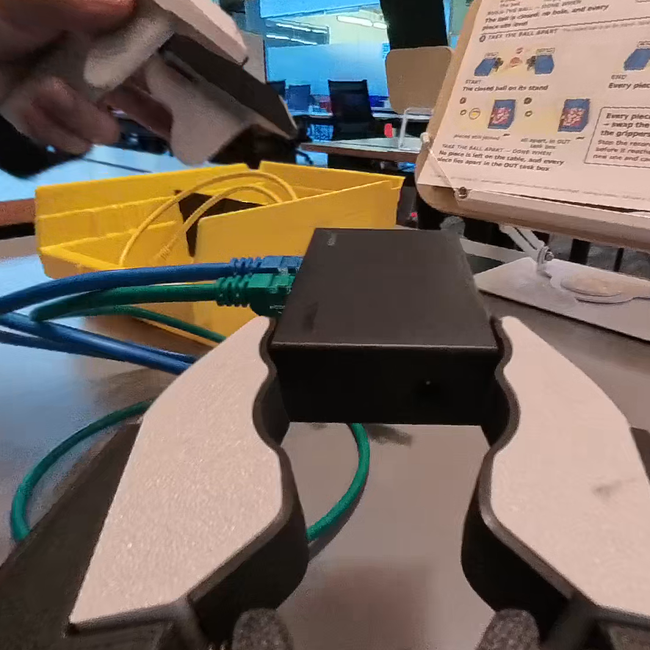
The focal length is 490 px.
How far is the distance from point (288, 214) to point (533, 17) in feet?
0.93

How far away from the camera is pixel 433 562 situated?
202mm

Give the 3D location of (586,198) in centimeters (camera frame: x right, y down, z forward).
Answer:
(20.7, -9.8, 36.8)

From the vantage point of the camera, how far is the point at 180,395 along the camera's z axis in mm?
101

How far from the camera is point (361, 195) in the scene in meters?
0.49

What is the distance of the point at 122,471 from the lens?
0.08 meters

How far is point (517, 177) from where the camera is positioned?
1.340ft

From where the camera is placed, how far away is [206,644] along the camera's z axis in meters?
0.07

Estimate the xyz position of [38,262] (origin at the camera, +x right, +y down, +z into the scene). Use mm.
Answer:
(-322, -68, 619)

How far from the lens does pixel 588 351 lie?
376 mm

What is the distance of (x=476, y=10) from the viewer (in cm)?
47.7

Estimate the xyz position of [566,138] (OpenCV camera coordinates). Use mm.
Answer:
(201, -152, 392)

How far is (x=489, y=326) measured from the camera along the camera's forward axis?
11.9 centimetres
